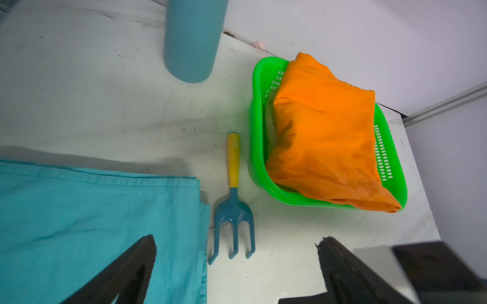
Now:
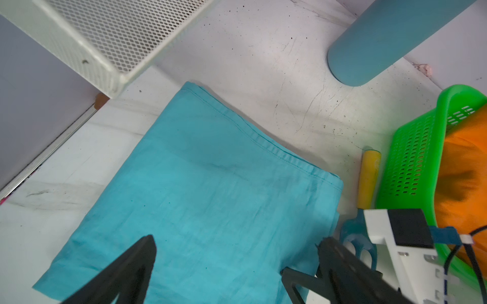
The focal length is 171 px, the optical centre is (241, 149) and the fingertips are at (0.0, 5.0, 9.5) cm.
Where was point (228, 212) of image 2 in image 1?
[81, 276]
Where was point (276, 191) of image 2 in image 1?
[135, 222]
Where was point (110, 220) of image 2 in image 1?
out of view
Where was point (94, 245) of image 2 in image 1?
out of view
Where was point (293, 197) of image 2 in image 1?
[155, 218]
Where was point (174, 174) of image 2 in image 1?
out of view
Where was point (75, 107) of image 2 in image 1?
out of view
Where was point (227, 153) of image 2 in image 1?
[61, 213]
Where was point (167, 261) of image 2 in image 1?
out of view
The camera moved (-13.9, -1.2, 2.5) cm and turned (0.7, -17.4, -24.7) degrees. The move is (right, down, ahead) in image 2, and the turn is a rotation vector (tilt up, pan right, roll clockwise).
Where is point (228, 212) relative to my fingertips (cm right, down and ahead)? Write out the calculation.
Match in image 1: (81, 276)
Lens distortion: small
Without the rotation = (81, 276) rotated by (-0.7, 17.4, 24.7) degrees = (129, 199)
Disparity in x = 129 - 228 = -99 px
Pixels from centre = 129 - 241 = -112 px
Depth = (focal length * move right - pixels from centre * move ahead) / disparity = (171 * (-13.9) - (-112) * 2.5) / (-99) = (-2376.9 - (-280)) / (-99) = -2096.9 / (-99) = 21.2 cm
Right of the camera ≈ -1.5 cm
Down from the camera ≈ 7.3 cm
Offset = (right, down, depth) - fingertips = (-1.5, 7.3, 21.2) - (0.0, 5.0, 9.5) = (-1.5, 2.3, 11.7) cm
Between the fingers? no
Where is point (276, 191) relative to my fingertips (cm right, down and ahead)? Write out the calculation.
Match in image 1: (135, 222)
Lens distortion: small
Without the rotation = (135, 222) rotated by (-0.7, 17.4, 24.7) degrees = (178, 180)
Disparity in x = 178 - 276 = -98 px
Pixels from centre = 178 - 241 = -63 px
Depth = (focal length * move right - pixels from centre * move ahead) / disparity = (171 * (-13.9) - (-63) * 2.5) / (-98) = (-2376.9 - (-157.5)) / (-98) = -2219.4 / (-98) = 22.6 cm
Right of the camera ≈ 4.7 cm
Down from the camera ≈ 5.2 cm
Offset = (right, down, depth) - fingertips = (4.7, 5.2, 22.6) - (0.0, 5.0, 9.5) = (4.7, 0.2, 13.1) cm
Between the fingers? no
